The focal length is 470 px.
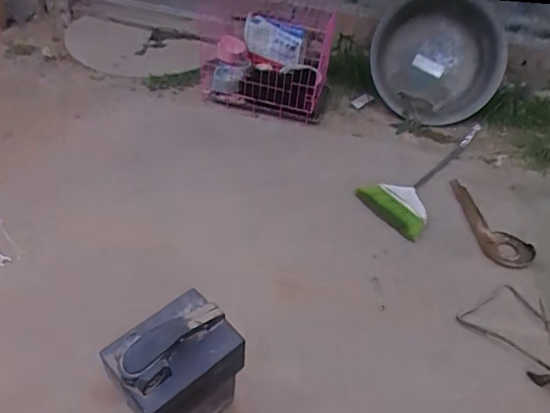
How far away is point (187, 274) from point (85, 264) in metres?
0.305

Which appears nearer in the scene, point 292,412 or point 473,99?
point 292,412

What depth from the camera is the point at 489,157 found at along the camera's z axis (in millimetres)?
1666

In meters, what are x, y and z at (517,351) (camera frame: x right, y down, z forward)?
(0.624, 0.372, 1.195)

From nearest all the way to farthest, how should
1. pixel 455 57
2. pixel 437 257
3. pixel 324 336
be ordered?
pixel 324 336 → pixel 437 257 → pixel 455 57

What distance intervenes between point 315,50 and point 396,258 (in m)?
0.710

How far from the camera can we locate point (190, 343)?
84.7 centimetres

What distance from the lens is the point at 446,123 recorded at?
5.650 feet

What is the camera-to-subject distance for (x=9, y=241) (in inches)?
56.14

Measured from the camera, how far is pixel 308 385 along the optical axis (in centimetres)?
112.1

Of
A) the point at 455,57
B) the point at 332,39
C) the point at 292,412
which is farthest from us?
the point at 455,57

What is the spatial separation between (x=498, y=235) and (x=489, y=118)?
549 millimetres

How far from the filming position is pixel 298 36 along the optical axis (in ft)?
5.033

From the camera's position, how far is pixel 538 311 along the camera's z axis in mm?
1286

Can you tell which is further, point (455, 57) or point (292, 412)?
point (455, 57)

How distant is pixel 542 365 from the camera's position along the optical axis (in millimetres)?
1169

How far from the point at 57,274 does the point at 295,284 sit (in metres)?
0.706

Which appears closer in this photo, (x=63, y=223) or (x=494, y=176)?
(x=63, y=223)

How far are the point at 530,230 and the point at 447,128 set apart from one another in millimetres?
475

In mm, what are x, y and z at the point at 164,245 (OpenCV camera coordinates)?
(-326, 114, 1408)

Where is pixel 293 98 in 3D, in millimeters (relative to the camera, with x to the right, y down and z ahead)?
(63, -361, 1573)

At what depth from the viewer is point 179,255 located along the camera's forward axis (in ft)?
4.662

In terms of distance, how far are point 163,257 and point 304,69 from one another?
0.757 m
